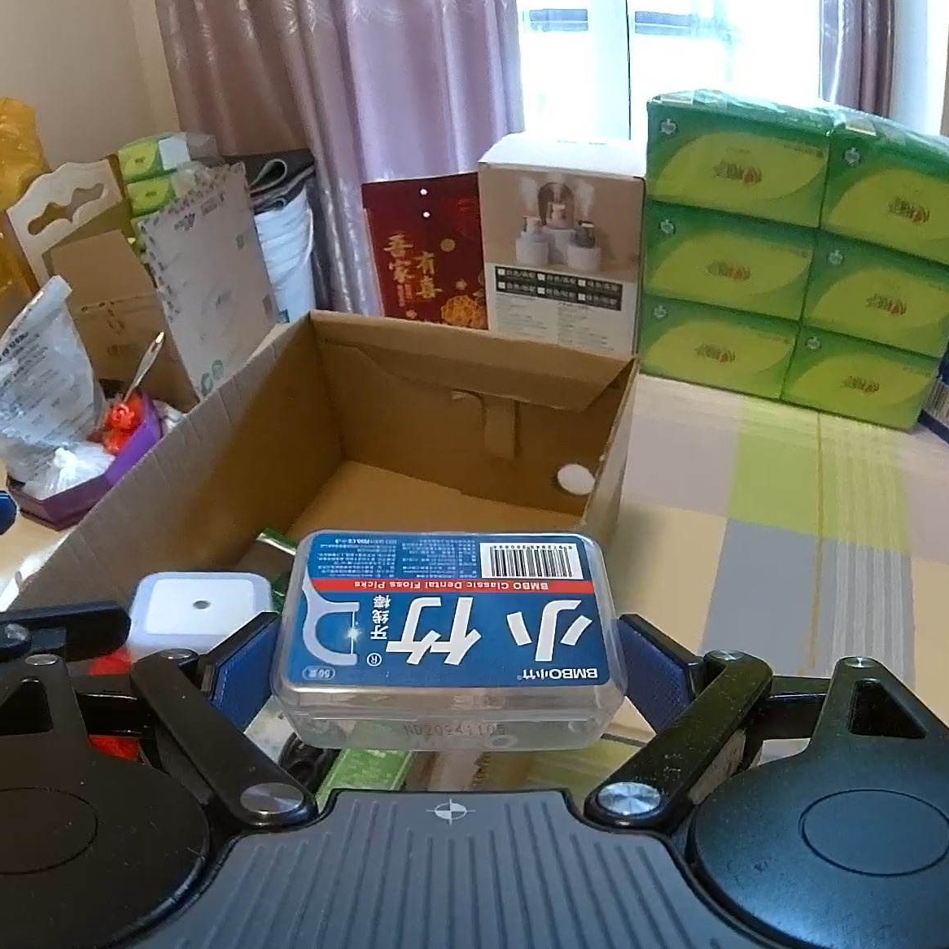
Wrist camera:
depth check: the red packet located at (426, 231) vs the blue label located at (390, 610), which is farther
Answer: the red packet
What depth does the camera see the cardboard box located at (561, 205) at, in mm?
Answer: 424mm
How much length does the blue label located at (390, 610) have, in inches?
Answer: 2.7in
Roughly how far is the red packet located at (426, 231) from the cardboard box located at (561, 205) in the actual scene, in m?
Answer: 0.118m
